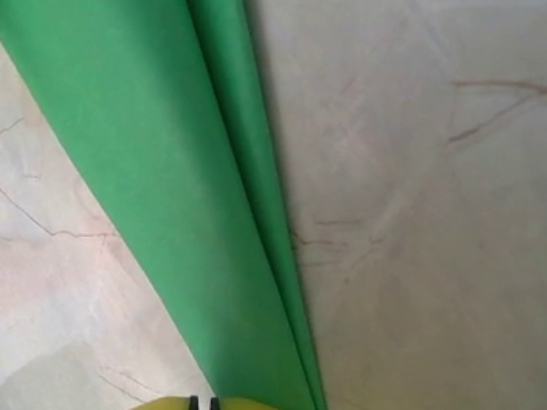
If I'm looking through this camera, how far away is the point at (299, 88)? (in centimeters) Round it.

Around 7 cm

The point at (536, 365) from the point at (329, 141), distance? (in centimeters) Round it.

Around 3 cm

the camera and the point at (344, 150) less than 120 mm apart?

Yes

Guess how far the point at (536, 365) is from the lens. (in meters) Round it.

Around 0.06 m

